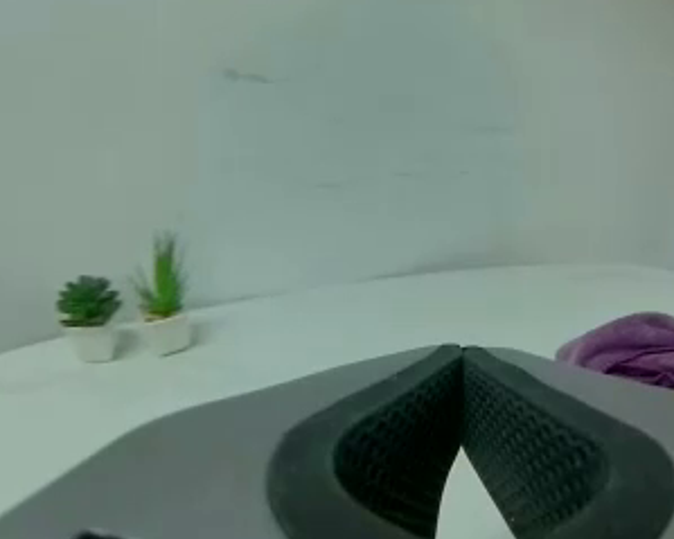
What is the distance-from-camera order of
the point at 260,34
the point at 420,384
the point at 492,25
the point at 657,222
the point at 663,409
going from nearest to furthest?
the point at 663,409, the point at 420,384, the point at 260,34, the point at 492,25, the point at 657,222

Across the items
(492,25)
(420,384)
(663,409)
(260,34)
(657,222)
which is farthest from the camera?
(657,222)

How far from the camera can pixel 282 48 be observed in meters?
0.429

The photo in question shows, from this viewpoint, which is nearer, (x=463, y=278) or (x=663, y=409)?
(x=663, y=409)

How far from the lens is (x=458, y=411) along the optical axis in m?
0.105

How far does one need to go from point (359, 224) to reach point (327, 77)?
0.760ft

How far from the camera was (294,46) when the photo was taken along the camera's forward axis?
430 millimetres

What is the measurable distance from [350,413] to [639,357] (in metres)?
0.172

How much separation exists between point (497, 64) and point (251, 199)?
49.5cm

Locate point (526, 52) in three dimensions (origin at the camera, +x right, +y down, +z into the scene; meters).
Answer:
(0.356, -0.426, 0.506)

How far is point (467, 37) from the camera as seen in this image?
1.551ft

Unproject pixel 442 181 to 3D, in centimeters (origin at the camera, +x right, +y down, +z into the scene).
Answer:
(18.1, -15.1, 56.1)

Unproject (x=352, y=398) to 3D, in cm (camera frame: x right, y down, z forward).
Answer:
(0.3, 3.3, 9.0)

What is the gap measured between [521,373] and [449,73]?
0.559 meters

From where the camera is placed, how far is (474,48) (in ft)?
1.586

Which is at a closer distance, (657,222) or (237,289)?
(237,289)

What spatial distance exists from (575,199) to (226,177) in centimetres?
74.8

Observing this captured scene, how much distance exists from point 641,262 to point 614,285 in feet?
2.156

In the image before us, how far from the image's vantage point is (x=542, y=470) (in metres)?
0.069

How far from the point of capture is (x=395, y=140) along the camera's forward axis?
51.5 centimetres

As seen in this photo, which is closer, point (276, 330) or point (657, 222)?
point (276, 330)

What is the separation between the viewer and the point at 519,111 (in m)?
0.549

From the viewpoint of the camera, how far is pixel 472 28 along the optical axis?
467 mm
